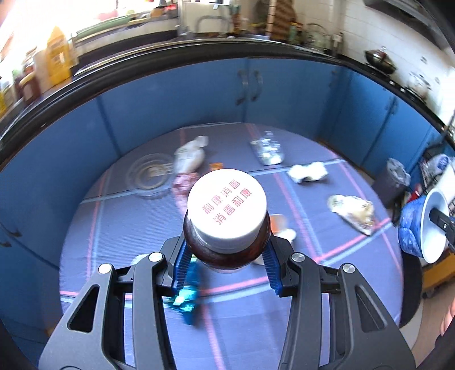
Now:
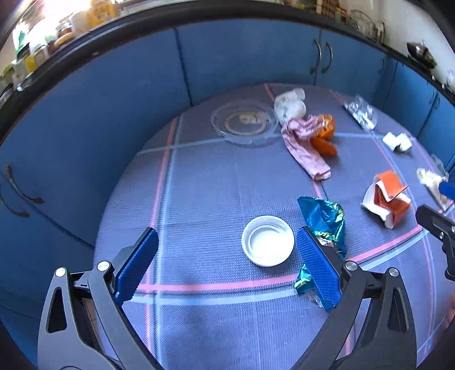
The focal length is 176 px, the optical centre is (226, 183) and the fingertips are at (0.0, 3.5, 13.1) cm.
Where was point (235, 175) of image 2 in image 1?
[138, 222]
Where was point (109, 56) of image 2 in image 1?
[53, 126]
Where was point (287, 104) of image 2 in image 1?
[184, 156]
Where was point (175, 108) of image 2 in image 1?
[107, 160]
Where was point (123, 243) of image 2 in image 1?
[73, 268]
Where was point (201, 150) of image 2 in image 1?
[119, 202]
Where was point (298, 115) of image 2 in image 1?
[190, 166]
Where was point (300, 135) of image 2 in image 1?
[182, 189]
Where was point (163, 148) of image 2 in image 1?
[96, 200]
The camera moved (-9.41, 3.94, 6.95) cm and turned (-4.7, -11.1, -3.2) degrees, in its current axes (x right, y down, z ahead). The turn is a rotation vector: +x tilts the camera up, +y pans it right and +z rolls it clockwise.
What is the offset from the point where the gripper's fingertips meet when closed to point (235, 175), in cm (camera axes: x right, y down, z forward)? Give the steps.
Same point in image 1: (138, 222)
Lens distortion: too large to triangulate
Depth by eye: about 18.0 cm
Right of the camera = (x - centre x) * depth / focal length = (235 - 226) * 18.0 / 176 = 0.9 cm
Down from the camera = (y - centre y) * depth / focal length = (175 - 183) * 18.0 / 176 = -0.8 cm
From the fingertips = (right, down, depth) - fingertips = (0.9, -0.8, 18.0) - (0.0, 3.5, 13.1) = (0.9, -4.3, 4.9) cm
If I closed now, would that point be between the fingertips? no
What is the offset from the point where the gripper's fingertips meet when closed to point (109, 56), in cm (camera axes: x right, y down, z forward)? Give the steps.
Same point in image 1: (53, 126)
Lens distortion: too large to triangulate
Depth by eye: about 14.3 cm
Right of the camera: about -15.2 cm
Down from the camera: about -16.5 cm
From the fingertips = (right, down, depth) - fingertips = (-15.2, -16.5, 14.3) - (0.0, 3.5, 13.1) = (-15.2, -20.0, 1.2) cm
If I closed now, would that point be between the fingertips? no
